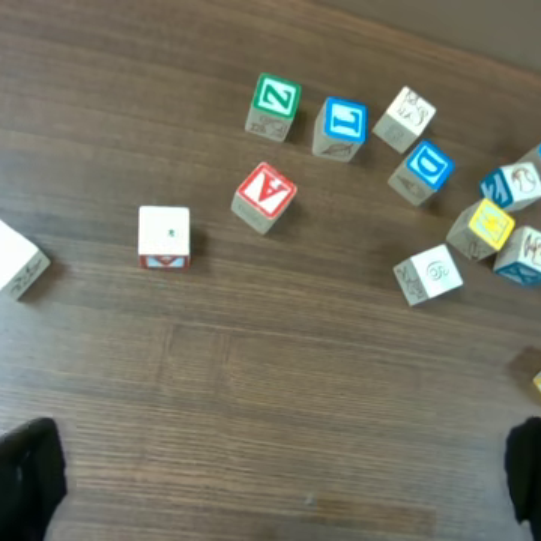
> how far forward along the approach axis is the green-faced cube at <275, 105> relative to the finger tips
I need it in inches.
around 10.8in
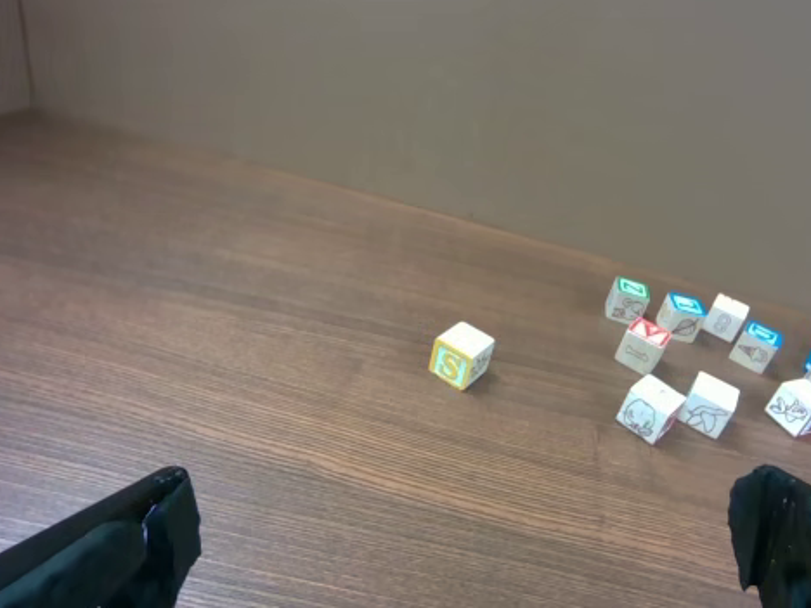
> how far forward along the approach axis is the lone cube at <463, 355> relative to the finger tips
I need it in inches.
around 9.6in
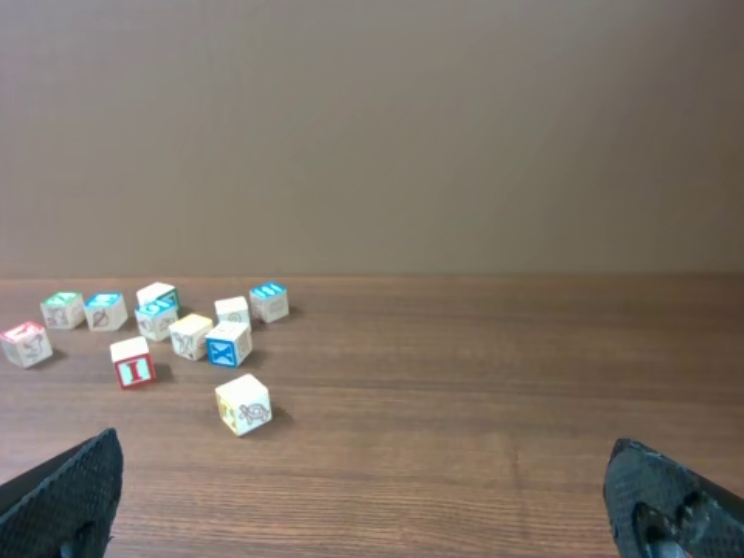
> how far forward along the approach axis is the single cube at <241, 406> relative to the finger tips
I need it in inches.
around 8.8in
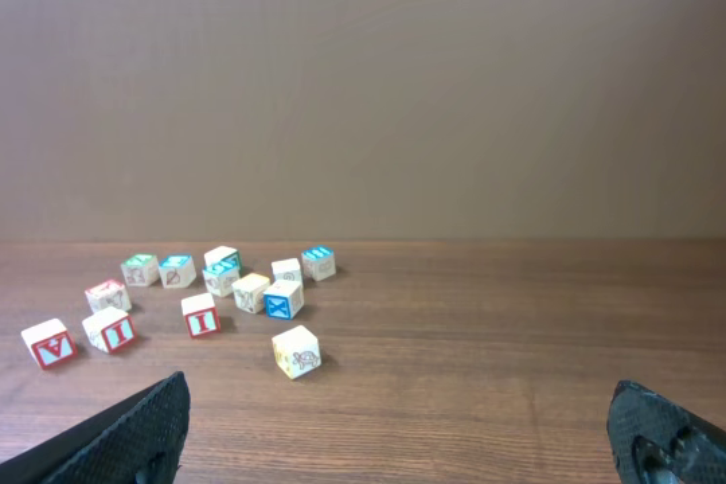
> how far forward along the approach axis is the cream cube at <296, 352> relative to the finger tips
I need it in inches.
around 8.9in
